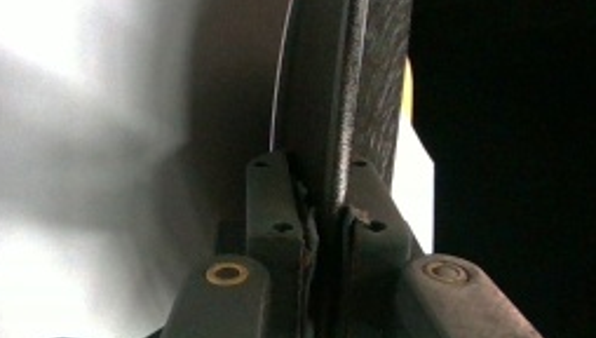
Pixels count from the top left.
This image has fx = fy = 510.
Camera-to-spot at pixel (238, 299) range? -> 6.8 centimetres.
Camera-to-spot at pixel (217, 146) range? -> 18.1 centimetres.
Camera-to-spot at pixel (561, 5) range? -> 133.5 centimetres.
Camera-to-spot at pixel (425, 313) range? -> 6.7 centimetres.
Camera-to-spot at pixel (127, 318) range? -> 14.1 centimetres.
Camera-to-spot at pixel (329, 181) range? -> 9.1 centimetres.
If you measured straight from the spot at pixel (217, 146) to the spot at pixel (329, 181) with a ruler, what would you get? -> 9.7 centimetres.
